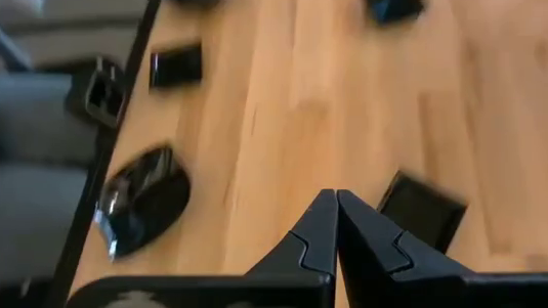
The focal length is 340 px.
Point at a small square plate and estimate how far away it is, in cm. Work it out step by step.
Pixel: (176, 63)
Endpoints: (150, 72), (201, 62)
Size in pixels = sqrt((201 - 150)^2 + (72 - 62)^2) = 52 px
True size ≈ 6.0 cm
Depth = focal length * true size / size in pixels = 340 * 6.0 / 52 = 39.2 cm
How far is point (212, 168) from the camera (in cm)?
32.9
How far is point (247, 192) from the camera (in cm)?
31.4
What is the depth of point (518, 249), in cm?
26.3
